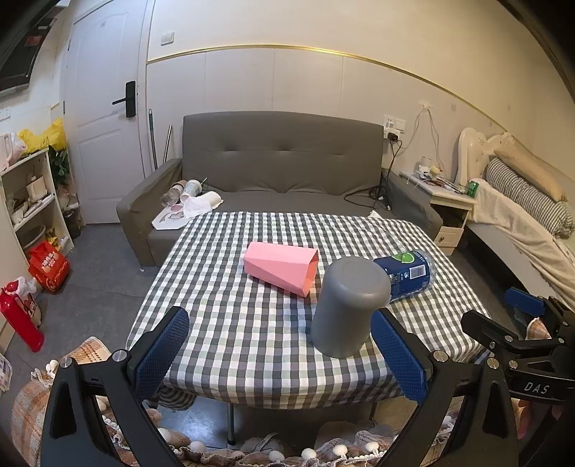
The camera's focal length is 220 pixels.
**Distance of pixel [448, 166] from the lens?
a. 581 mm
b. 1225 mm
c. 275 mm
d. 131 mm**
b.

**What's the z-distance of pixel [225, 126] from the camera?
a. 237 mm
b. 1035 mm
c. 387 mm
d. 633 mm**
b.

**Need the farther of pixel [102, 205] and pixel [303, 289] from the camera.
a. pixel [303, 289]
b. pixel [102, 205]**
b.

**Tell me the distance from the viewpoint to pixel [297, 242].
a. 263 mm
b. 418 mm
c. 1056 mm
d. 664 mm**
b.

